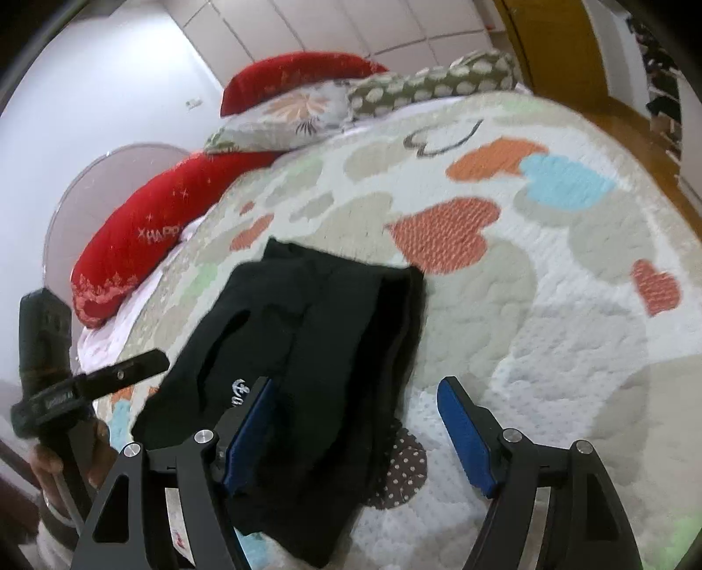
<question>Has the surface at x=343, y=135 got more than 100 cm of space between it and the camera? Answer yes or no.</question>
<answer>No</answer>
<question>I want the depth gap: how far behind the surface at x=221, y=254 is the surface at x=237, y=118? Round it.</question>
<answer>Around 19 cm</answer>
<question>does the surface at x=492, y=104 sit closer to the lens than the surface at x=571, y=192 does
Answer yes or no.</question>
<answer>No</answer>
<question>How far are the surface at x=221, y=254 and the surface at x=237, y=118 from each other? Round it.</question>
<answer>Around 52 cm</answer>
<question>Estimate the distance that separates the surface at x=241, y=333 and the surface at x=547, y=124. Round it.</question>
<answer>Around 41 cm</answer>
